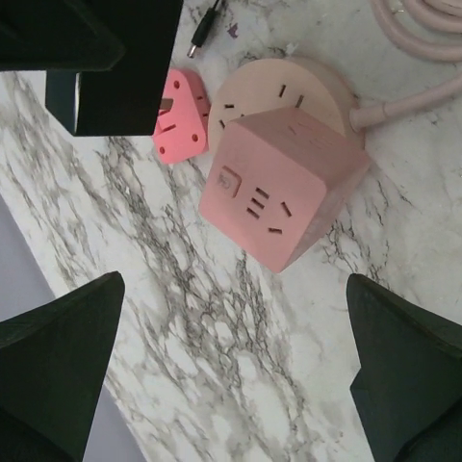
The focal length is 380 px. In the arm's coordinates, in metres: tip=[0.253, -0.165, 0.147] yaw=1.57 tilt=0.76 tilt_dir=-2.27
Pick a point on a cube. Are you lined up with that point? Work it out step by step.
Cube: at (277, 183)
Spot straight below the gripper: (292, 244)
Gap right in the picture ~ -0.008 m
Gap up in the picture ~ 0.030 m
Picture right, in the arm's axes = (cos(yaw), sin(yaw)) = (cos(1.57), sin(1.57)) = (0.001, 1.000)
Picture up, in the arm's axes = (-sin(yaw), cos(yaw)) = (-1.000, 0.001)
Move = gap right * picture right + gap up * picture up = -0.008 * (0.001, 1.000) + 0.030 * (-1.000, 0.001) = (-0.030, -0.008) m
Goal = tip + move = (0.253, -0.165) + (-0.030, -0.008) = (0.223, -0.173) m
Distance to move = sqrt((-0.030)**2 + (-0.008)**2) = 0.031 m
Lined up (within 0.02 m)? 0.031 >= 0.02, so no
